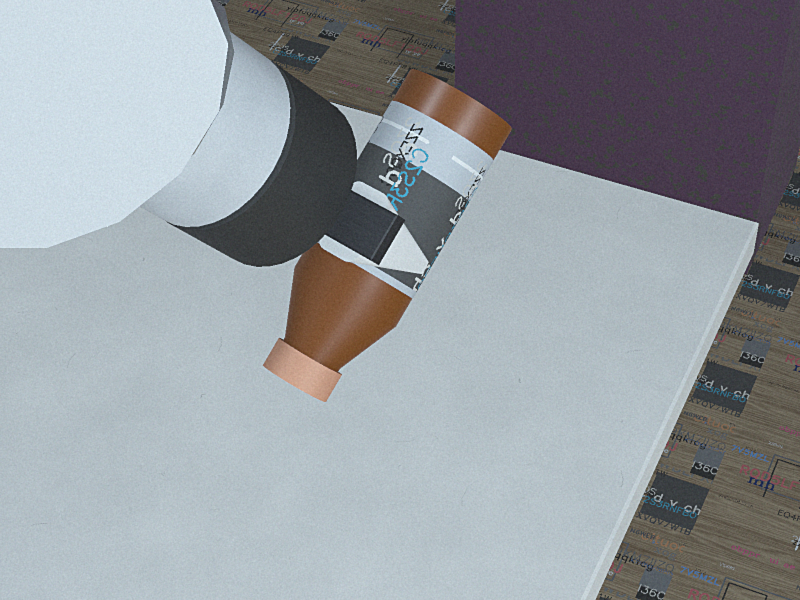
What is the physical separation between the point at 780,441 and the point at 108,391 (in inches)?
49.11

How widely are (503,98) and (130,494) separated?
137.8 centimetres

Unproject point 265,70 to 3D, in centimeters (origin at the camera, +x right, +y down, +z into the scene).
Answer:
(-4.7, -8.0, 62.4)

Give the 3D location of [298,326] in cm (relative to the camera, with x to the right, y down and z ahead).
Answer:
(-4.1, 1.1, 71.8)

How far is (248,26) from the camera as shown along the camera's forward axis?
271.5 cm

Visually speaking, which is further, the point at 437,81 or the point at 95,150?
the point at 437,81

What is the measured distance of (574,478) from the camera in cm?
100.0

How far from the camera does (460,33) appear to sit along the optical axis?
7.388 ft

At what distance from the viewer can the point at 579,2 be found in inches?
84.28

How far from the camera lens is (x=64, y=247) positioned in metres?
1.14

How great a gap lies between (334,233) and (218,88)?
0.392 ft

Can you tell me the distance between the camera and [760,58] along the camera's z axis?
2083 millimetres

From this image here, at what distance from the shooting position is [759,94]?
6.950 feet

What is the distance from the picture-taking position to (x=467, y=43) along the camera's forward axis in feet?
7.41

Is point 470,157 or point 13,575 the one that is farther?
point 13,575

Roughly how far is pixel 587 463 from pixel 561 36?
1253 mm

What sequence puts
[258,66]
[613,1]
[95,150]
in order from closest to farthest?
[95,150]
[258,66]
[613,1]

